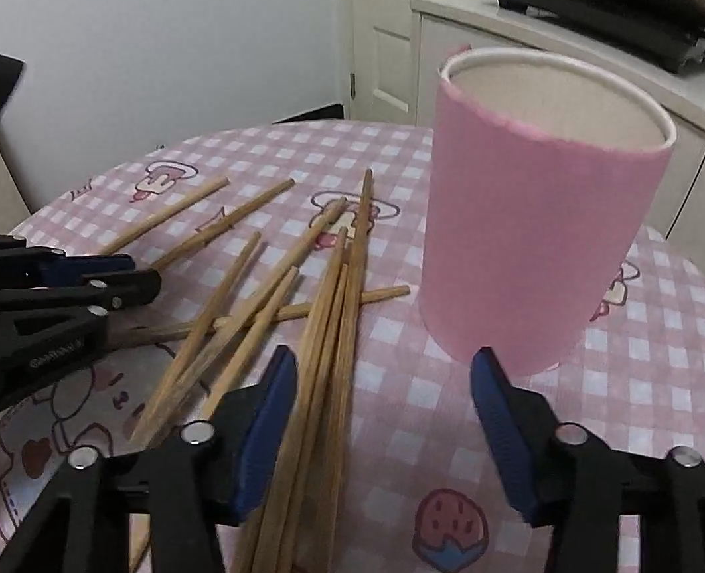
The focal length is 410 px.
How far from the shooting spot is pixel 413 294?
19.5 centimetres

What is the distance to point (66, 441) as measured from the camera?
0.477ft

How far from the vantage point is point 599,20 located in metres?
0.289

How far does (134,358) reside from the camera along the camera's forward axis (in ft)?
0.579

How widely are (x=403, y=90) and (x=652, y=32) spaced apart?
1.148 metres

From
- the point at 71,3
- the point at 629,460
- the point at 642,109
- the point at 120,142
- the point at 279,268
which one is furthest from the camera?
the point at 120,142

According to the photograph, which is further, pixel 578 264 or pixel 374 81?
pixel 374 81

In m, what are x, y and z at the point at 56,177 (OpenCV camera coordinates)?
(-1.117, -0.373, 1.202)

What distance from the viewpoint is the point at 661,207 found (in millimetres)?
294

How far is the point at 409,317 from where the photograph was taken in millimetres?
186

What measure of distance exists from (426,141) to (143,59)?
1.329 m

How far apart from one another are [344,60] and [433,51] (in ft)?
4.023

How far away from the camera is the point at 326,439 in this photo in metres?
0.146

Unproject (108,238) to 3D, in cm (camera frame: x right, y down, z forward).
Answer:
(-16.2, -2.9, 23.7)

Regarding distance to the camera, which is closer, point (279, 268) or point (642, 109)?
point (642, 109)

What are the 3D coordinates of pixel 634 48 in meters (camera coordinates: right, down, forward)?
(0.278, -0.233, 0.285)

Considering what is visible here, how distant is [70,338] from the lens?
10.7 centimetres

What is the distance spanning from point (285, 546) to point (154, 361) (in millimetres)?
103

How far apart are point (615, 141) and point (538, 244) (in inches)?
2.64

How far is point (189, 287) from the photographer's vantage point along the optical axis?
0.204 m

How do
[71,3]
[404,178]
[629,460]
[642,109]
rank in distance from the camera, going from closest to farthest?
[629,460]
[642,109]
[404,178]
[71,3]

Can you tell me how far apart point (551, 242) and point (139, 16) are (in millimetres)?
1485

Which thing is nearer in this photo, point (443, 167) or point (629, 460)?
point (629, 460)
